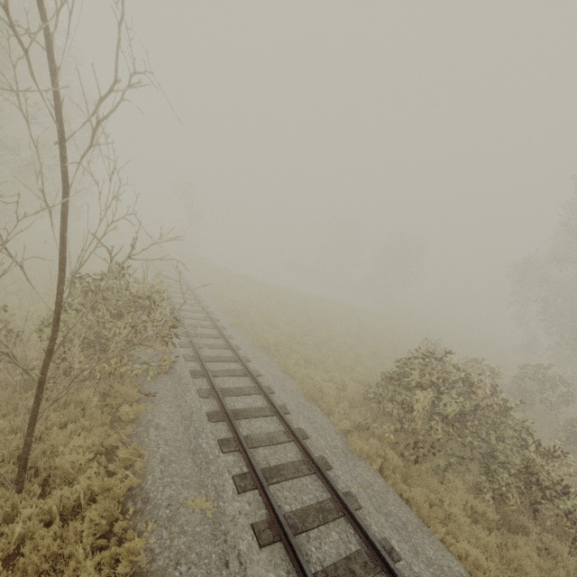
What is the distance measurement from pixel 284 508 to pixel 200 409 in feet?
10.8

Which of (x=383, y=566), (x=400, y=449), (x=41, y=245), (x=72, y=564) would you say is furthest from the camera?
(x=41, y=245)

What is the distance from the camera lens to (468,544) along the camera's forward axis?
6.29m

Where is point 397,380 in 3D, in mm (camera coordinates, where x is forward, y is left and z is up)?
(9477, -3569, -3006)

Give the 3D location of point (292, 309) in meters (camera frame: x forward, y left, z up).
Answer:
(23.00, -0.32, -1.69)

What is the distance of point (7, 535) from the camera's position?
4.61 meters

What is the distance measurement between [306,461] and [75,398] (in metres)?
6.16

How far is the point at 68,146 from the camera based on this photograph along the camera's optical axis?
20.9m

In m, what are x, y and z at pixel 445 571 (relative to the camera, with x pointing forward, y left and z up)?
(5.57, -3.04, -5.45)

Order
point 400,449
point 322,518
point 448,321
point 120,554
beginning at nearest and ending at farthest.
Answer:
point 120,554 → point 322,518 → point 400,449 → point 448,321

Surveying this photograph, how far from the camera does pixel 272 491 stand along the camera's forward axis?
5969mm

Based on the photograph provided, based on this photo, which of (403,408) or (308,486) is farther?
(403,408)

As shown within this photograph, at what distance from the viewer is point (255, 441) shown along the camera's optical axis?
23.4 ft

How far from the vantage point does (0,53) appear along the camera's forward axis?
33.4ft

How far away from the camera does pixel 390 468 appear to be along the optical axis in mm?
8328

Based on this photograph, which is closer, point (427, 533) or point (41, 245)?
point (427, 533)

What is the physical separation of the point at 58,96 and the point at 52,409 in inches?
271

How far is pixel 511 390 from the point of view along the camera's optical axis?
56.0 feet

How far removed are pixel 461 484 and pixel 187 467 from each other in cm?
759
